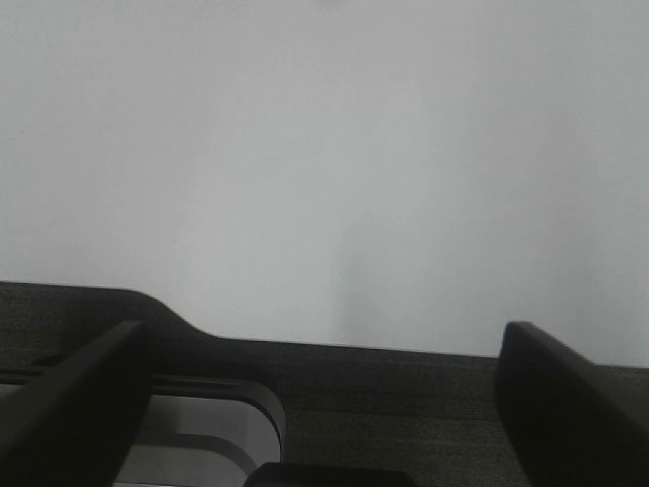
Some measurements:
Query: How much is the distance from the point at x=296, y=258 to the point at x=500, y=203 (centimeters)?
Result: About 12.8 cm.
Query: I'm wondering how far the point at x=464, y=51 is from the point at x=380, y=233. Use centimeters.
Result: Looks like 12.5 cm.
Query: Need depth of the point at x=296, y=258 from the camera. Use centimeters.
Result: I'd say 30.5 cm.
